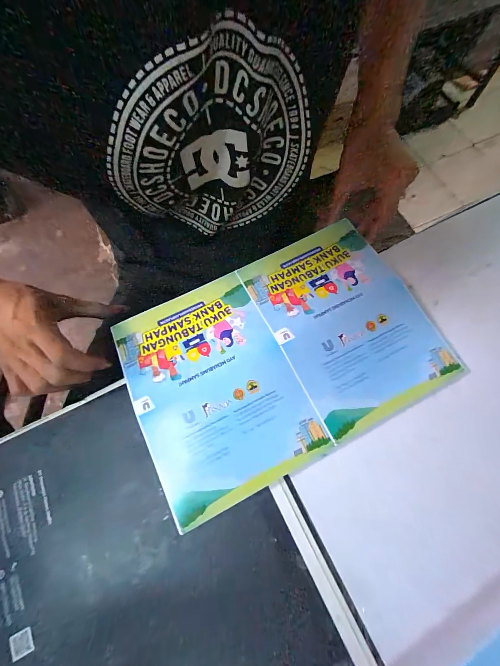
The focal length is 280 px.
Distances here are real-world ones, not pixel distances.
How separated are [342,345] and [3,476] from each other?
0.340 metres

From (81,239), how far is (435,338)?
1.594 metres

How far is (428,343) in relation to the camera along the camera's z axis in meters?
0.283

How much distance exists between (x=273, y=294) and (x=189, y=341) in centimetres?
10.3

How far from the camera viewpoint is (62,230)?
141.8 cm

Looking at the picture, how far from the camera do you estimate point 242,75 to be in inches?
8.12

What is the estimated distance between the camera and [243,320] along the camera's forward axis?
0.966 feet

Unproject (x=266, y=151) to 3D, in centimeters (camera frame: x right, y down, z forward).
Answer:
(1.7, -18.9, 28.9)

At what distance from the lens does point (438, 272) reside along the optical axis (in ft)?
1.626

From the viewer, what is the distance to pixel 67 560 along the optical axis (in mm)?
233

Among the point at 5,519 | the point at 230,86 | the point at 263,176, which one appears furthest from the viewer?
the point at 263,176

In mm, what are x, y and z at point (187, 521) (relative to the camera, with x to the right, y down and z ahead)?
(-53, 160, 235)

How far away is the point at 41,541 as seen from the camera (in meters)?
0.236

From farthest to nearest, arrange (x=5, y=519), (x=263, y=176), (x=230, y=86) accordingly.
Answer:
(x=263, y=176) > (x=5, y=519) > (x=230, y=86)

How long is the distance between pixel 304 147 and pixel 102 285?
131.8 cm

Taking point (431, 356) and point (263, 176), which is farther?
point (263, 176)

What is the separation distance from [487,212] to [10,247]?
1.830 metres

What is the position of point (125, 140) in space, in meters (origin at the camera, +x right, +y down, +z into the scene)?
(-0.098, -0.152, 0.220)

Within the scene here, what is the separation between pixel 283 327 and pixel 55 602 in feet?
0.992

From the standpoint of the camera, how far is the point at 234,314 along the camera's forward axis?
298 mm

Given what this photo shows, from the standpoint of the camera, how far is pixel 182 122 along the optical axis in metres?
0.221

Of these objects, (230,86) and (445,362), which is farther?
(445,362)

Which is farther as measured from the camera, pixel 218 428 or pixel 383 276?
pixel 383 276
